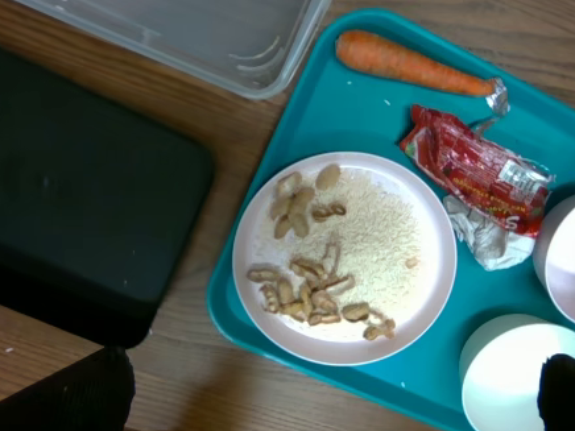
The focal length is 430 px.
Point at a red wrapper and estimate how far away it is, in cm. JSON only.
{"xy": [496, 181], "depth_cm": 35.2}
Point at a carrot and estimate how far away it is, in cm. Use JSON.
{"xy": [376, 56], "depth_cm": 31.8}
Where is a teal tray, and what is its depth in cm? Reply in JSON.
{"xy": [346, 115], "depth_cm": 35.0}
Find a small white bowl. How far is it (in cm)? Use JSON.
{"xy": [508, 351], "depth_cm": 38.5}
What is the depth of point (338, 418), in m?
0.413
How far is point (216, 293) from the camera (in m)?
0.369
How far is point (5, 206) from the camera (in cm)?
35.6
